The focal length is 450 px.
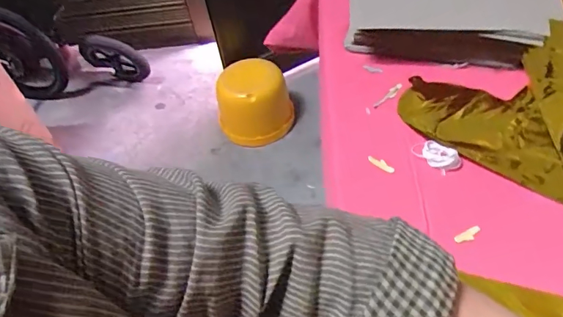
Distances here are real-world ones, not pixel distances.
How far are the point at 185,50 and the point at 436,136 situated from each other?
171.6 centimetres

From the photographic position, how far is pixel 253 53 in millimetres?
1588

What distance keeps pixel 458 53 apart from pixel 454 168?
167 millimetres

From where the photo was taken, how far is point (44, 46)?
1.746m

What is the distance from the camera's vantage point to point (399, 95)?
496 millimetres

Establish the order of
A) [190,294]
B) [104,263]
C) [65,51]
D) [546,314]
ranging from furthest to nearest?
[65,51] → [546,314] → [190,294] → [104,263]

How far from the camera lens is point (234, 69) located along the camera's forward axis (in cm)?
145.5

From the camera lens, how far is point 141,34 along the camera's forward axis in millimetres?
2163

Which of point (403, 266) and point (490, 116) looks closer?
point (403, 266)

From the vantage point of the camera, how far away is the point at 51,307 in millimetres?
205

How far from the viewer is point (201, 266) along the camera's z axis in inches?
9.50

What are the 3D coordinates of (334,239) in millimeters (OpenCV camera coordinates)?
(32, 49, 272)

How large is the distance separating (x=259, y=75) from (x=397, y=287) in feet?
4.090

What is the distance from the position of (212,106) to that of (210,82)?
0.201 metres

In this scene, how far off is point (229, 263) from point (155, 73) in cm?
186.8

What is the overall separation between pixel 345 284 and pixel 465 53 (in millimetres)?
362

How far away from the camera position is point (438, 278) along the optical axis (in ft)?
0.863

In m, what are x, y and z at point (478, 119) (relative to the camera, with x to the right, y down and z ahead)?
(0.204, -0.041, 0.461)

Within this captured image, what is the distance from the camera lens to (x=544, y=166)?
1.400 ft

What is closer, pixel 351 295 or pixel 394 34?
pixel 351 295

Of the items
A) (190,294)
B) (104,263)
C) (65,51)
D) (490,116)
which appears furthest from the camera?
(65,51)

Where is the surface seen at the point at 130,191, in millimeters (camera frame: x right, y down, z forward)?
(-82, 18, 241)

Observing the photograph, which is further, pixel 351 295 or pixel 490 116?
pixel 490 116
